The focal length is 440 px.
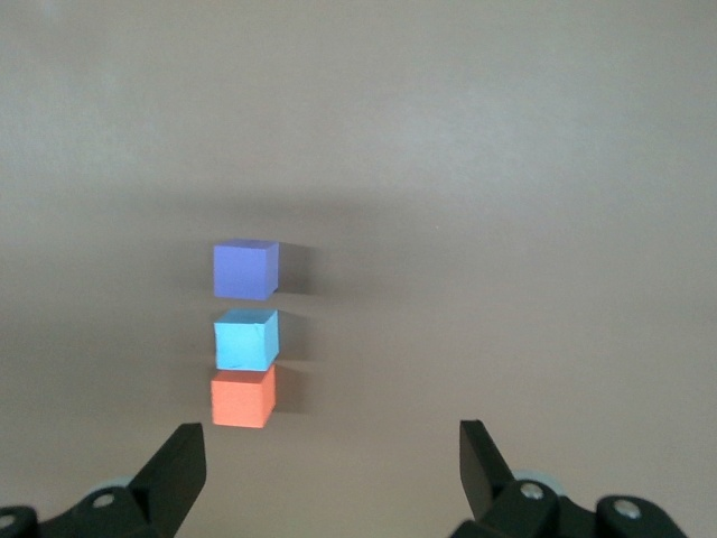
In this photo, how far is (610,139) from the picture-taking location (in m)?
0.487

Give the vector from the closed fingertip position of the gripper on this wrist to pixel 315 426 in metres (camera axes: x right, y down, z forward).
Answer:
(-0.053, 0.157, 0.438)

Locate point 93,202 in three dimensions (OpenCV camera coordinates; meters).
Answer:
(-0.343, -0.088, 0.551)

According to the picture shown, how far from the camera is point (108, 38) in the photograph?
505mm

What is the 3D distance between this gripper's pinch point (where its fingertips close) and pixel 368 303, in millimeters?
392

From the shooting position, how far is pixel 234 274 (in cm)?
49.4

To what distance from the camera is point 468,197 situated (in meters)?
0.514

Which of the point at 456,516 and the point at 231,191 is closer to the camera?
the point at 231,191

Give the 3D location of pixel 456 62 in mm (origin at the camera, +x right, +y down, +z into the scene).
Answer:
(106, -233, 481)

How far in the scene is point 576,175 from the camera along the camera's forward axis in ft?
1.637

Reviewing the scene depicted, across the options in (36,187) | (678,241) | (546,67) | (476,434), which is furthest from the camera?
(36,187)

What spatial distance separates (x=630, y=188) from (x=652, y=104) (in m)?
0.092

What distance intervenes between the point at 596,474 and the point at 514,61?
21.37 inches

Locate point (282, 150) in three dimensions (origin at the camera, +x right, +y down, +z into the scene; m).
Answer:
(-0.094, -0.144, 0.519)

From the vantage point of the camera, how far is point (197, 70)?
505 mm

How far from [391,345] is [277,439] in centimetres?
21.8

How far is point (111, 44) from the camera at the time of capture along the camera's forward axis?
1.661 ft

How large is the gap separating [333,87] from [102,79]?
0.919 feet

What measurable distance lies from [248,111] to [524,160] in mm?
329

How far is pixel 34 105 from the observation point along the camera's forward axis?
52.9 centimetres

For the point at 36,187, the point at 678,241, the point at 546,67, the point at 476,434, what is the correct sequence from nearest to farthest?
the point at 476,434, the point at 546,67, the point at 678,241, the point at 36,187

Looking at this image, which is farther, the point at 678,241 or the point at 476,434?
the point at 678,241

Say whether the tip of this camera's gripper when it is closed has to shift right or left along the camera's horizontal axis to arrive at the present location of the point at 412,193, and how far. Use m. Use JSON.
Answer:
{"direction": "right", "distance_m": 0.072}

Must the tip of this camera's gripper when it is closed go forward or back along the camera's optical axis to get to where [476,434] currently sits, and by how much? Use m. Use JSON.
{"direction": "back", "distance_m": 0.029}

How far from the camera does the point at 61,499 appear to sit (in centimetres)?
66.5

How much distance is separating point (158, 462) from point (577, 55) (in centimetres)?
54.0

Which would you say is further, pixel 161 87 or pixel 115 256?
pixel 115 256
